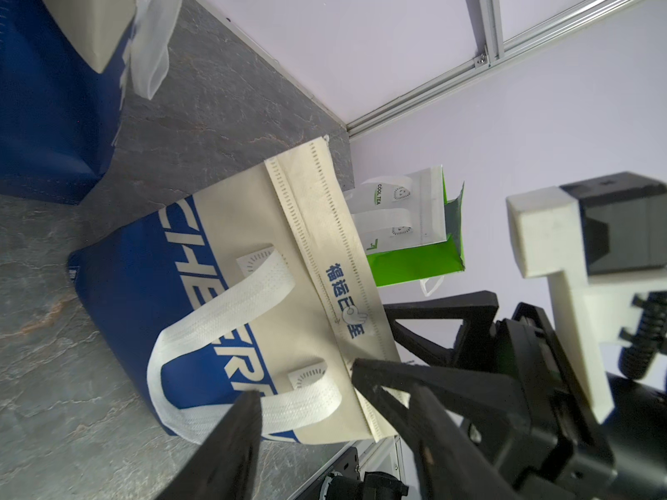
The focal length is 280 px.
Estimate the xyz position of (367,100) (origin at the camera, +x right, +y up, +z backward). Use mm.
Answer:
(89, 373, -747)

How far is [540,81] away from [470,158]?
0.20 m

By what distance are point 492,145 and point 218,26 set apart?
60.7 cm

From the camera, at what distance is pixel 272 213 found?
15.2 cm

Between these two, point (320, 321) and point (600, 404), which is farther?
point (320, 321)

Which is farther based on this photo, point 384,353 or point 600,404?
point 384,353

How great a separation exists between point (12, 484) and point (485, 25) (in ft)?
2.84

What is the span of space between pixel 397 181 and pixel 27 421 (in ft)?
1.37

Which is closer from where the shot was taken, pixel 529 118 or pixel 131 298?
pixel 131 298

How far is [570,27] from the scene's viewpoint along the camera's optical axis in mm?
577

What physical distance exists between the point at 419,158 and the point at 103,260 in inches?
27.73

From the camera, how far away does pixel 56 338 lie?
0.778 ft

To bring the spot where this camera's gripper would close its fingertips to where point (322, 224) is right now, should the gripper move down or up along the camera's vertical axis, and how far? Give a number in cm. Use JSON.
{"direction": "up", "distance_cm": 6.2}

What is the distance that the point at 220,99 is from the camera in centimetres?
43.5

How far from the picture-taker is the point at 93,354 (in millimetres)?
256

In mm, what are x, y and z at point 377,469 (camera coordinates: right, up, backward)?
(94, -445, -615)

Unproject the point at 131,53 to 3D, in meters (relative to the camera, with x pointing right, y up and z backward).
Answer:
(-0.124, 0.113, -0.169)

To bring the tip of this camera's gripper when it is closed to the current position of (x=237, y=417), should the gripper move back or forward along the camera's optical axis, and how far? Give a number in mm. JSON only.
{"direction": "back", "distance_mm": 26}

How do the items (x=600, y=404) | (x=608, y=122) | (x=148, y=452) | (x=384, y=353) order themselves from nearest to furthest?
(x=600, y=404) → (x=384, y=353) → (x=148, y=452) → (x=608, y=122)

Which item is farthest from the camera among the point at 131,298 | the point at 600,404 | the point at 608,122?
the point at 608,122

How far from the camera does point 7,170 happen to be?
0.634 feet

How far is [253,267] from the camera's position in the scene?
6.36 inches

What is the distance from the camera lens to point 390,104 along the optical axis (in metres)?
0.77

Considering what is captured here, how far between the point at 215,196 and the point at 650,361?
21.7cm

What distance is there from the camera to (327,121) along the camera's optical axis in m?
0.71

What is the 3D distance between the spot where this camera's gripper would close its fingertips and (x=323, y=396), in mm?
75

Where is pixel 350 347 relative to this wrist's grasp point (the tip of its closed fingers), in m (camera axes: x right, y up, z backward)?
(0.011, -0.004, -0.069)
